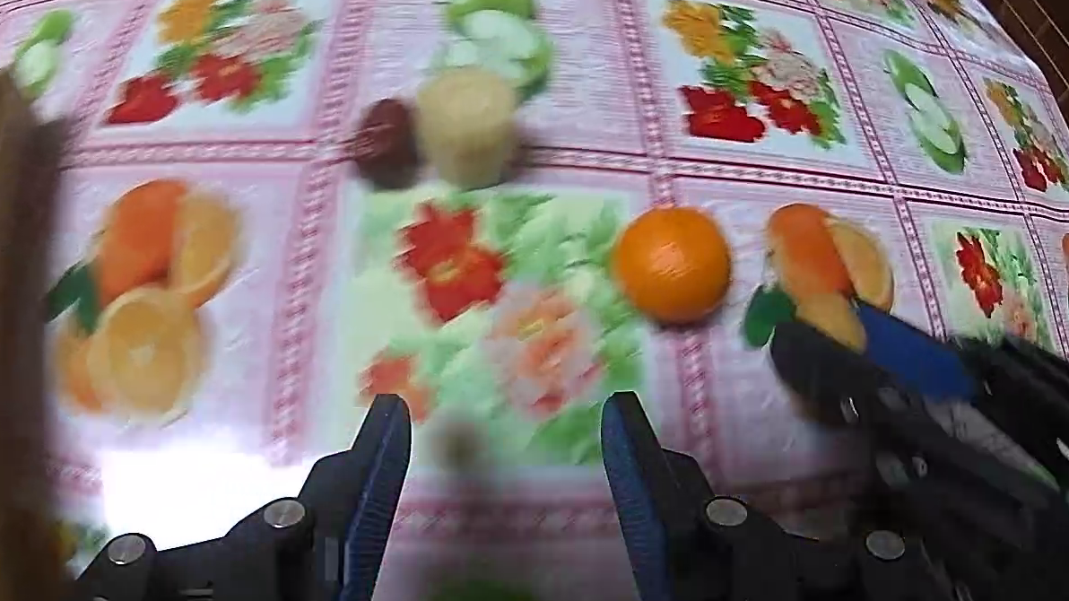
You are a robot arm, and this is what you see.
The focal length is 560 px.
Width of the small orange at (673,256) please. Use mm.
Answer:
34 millimeters
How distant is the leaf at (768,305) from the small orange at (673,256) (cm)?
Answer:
5.6 centimeters
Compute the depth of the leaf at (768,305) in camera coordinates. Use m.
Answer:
0.179 meters
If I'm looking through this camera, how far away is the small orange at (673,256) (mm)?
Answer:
150 millimeters
